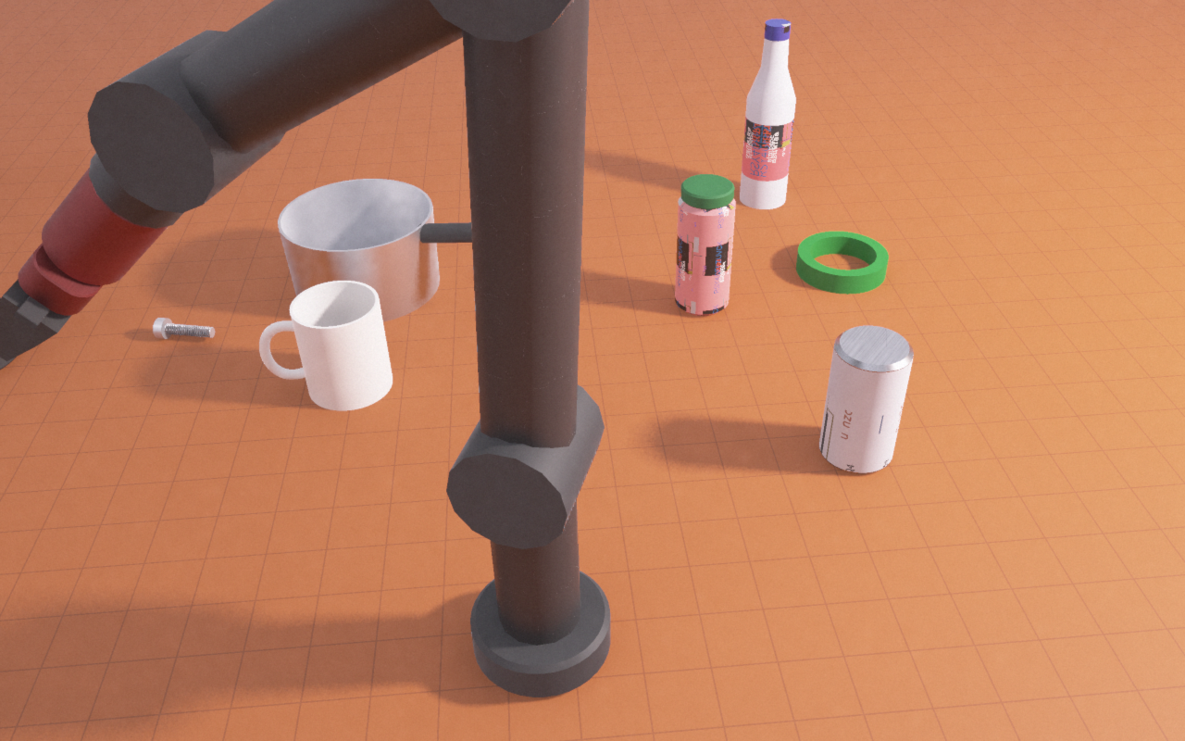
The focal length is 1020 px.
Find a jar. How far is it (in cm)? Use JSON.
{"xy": [704, 244], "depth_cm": 106.2}
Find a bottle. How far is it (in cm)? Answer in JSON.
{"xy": [768, 123], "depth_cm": 124.8}
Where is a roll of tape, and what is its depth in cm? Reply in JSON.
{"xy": [837, 276], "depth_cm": 114.1}
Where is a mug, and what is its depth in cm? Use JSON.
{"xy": [336, 352], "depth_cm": 96.0}
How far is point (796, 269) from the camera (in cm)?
119.3
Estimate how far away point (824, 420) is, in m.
0.92
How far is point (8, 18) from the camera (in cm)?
201.3
